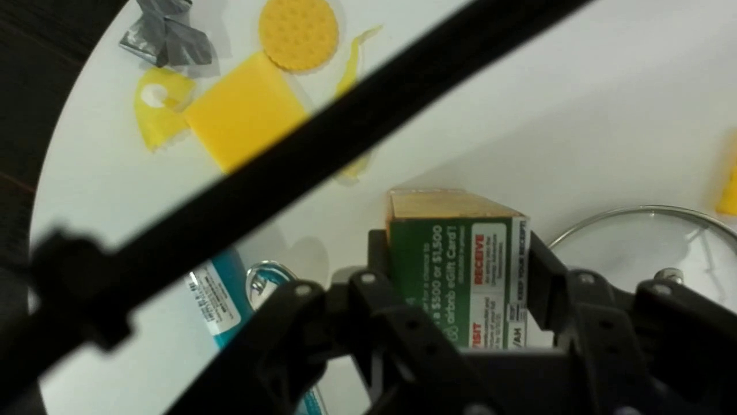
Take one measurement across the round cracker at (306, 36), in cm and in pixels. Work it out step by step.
Physical size ~ 4.8 cm
Endpoints: (259, 36), (338, 36)
Size in pixels = 338 - 259 = 79 px
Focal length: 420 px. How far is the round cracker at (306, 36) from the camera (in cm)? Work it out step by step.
Distance from the camera = focal length * physical size / size in pixels = 420 * 4.8 / 79 = 25.5 cm
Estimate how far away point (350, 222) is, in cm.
27.1
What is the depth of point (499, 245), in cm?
14.7
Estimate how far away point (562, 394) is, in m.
0.084
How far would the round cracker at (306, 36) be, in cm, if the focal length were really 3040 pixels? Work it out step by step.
Distance from the camera = focal length * physical size / size in pixels = 3040 * 4.8 / 79 = 184.7 cm
